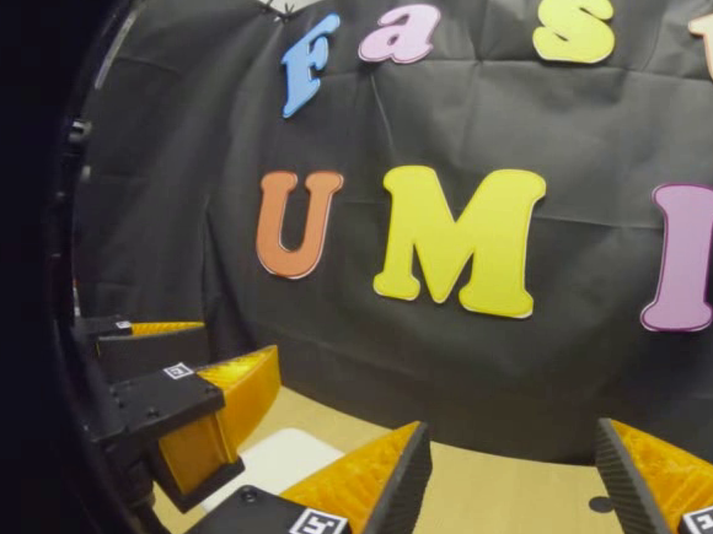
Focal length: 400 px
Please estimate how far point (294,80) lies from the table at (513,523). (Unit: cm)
Roughly 139.2 centimetres

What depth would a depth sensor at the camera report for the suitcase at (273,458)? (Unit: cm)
Roughly 75.9 centimetres

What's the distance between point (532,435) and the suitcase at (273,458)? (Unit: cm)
Roughly 56.0 centimetres

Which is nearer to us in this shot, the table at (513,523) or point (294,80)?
The table at (513,523)

